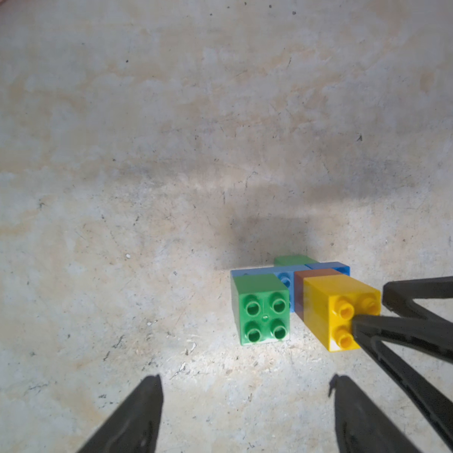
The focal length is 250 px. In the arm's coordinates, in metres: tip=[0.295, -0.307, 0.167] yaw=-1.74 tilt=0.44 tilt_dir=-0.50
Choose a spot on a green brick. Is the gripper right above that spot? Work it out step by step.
Green brick: pixel (263, 309)
Spot straight below the gripper: (215, 285)
Offset right in the image ≈ 0.023 m
Offset up in the image ≈ 0.007 m, after correcting for the viewing angle (in raw pixels, the point is below the landing spot)
Image right, in the arm's axes = (cos(yaw), sin(yaw)) = (cos(-1.74), sin(-1.74)) = (-0.168, -0.986)
Image up, in the arm's axes = (-sin(yaw), cos(yaw)) = (0.986, -0.168)
Move = offset right × image right + offset up × image up = 0.023 × (-0.168, -0.986) + 0.007 × (0.986, -0.168) = (0.003, -0.024) m
New position = tip + move = (0.295, -0.307) + (0.003, -0.024) = (0.298, -0.331) m
Distance to move = √(0.003² + (-0.024)²) = 0.024 m
Lined up (within 0.02 m)? 0.024 ≥ 0.02, so no
